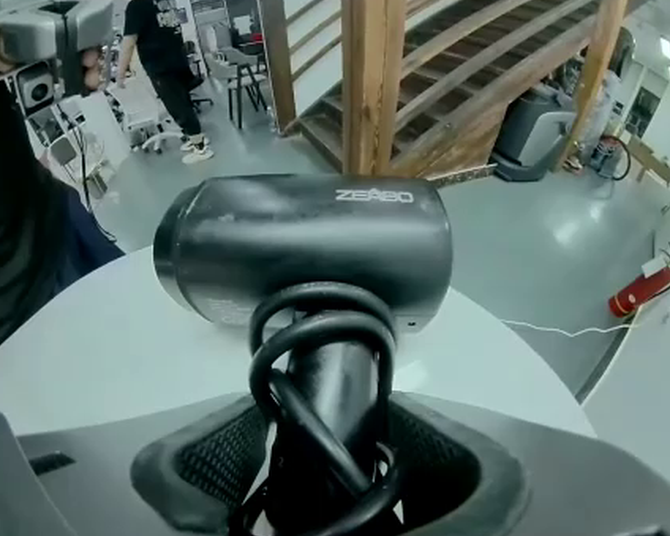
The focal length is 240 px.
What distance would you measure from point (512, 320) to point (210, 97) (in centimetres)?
380.1

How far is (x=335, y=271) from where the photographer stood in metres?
0.098

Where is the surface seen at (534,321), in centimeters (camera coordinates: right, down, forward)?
(95.8, 25.3, 93.2)

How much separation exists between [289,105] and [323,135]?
475 mm

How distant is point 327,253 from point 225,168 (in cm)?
186.9

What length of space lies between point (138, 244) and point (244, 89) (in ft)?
6.519

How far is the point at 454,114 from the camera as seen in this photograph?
3.515ft

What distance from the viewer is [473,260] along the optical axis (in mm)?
1148

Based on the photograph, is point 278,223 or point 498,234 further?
point 498,234

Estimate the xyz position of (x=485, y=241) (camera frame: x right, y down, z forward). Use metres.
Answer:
(0.851, -0.154, 1.213)

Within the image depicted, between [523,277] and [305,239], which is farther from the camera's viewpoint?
[523,277]

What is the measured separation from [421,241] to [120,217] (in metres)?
2.073

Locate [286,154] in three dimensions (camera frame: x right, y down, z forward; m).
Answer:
(-0.359, -0.858, 1.671)

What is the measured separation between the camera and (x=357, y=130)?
0.845 metres

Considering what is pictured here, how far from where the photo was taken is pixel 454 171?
55.62 inches

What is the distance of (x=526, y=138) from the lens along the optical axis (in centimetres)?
124.3

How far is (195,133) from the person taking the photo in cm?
160.7

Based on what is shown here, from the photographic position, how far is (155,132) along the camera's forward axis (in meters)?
1.830

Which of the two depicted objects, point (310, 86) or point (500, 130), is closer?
point (500, 130)

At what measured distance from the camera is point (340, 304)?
93 mm

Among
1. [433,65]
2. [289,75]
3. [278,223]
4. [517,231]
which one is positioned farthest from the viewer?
[289,75]

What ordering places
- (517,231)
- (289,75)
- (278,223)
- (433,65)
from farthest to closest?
1. (289,75)
2. (517,231)
3. (433,65)
4. (278,223)

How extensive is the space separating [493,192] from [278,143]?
1.658 m
